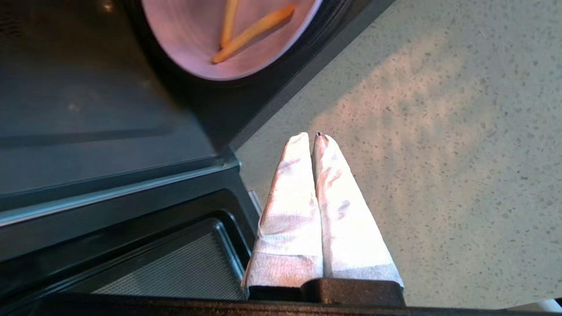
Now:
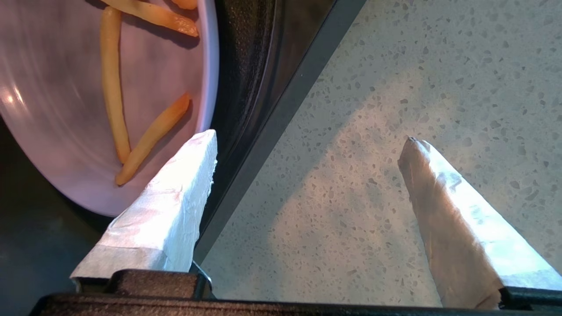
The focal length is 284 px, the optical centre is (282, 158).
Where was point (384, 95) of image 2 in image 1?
[416, 47]
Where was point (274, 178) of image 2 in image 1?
[315, 95]
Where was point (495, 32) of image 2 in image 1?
[501, 17]
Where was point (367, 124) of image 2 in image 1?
[397, 66]
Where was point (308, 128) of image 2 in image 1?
[354, 62]
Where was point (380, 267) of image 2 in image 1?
[374, 172]
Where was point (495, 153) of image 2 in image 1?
[476, 101]
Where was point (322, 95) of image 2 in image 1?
[372, 39]
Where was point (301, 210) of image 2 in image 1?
[328, 124]
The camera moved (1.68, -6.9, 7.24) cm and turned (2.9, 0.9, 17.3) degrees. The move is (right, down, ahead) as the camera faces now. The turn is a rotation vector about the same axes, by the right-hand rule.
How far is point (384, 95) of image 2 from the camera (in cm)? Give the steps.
In image 1: (416, 47)
Lens distortion: small
Corrected for the turn = (416, 47) rotated by (-2.9, -0.9, -17.3) degrees = (372, 31)
Disparity in y = 31 - 95 = -64 px
Pixels from centre = 31 - 158 = -127 px
Depth = (focal length * move down - pixels from centre * move ahead) / disparity = (284 * (-6.9) - (-127) * 7.24) / (-64) = (-1959.6 - (-919.48)) / (-64) = -1040.12 / (-64) = 16.3 cm
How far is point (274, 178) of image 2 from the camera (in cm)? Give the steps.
In image 1: (315, 95)
Lens distortion: small
Corrected for the turn = (315, 95) rotated by (-2.9, -0.9, -17.3) degrees = (292, 104)
Disparity in y = 104 - 178 = -74 px
Pixels from centre = 104 - 158 = -54 px
Depth = (focal length * move down - pixels from centre * move ahead) / disparity = (284 * (-6.9) - (-54) * 7.24) / (-74) = (-1959.6 - (-390.96)) / (-74) = -1568.64 / (-74) = 21.2 cm
